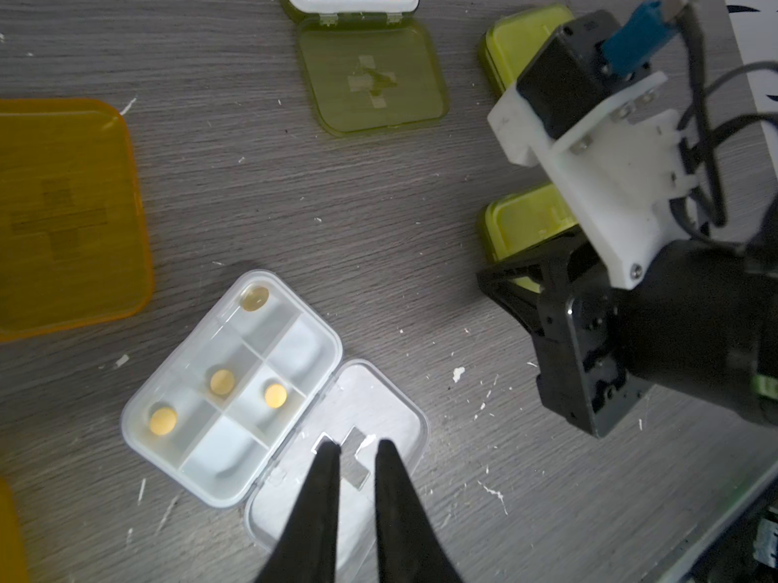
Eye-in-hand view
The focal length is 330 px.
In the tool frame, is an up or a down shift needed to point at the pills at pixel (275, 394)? down
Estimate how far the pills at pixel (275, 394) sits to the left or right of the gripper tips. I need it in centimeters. 3.9cm left
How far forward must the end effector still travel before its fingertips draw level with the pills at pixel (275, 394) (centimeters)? approximately 6.8cm
